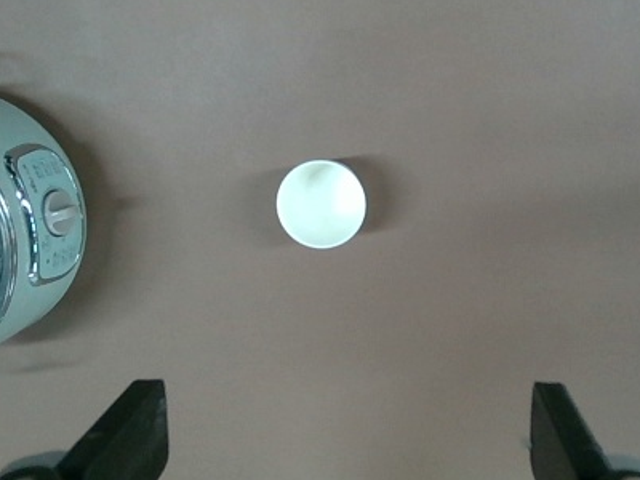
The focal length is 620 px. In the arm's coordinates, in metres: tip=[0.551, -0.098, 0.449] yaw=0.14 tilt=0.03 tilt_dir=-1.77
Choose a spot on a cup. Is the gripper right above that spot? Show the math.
Cup: pixel (320, 199)
Going straight down, the gripper lands at: (382, 191)
Error right in the image ~ -0.052 m
Error up in the image ~ 0.004 m
Image right, in the arm's axes = (cos(yaw), sin(yaw)) = (cos(0.14), sin(0.14)) = (0.990, 0.140)
Image up, in the arm's axes = (-sin(yaw), cos(yaw)) = (-0.140, 0.990)
Move = error right * image right + error up * image up = -0.052 * (0.990, 0.140) + 0.004 * (-0.140, 0.990) = (-0.052, -0.003) m
New position = tip + move = (0.551, -0.098) + (-0.052, -0.003) = (0.499, -0.101) m
Distance to move = sqrt((-0.052)**2 + (-0.003)**2) = 0.052 m
Lined up (within 0.02 m)? 0.052 >= 0.02, so no
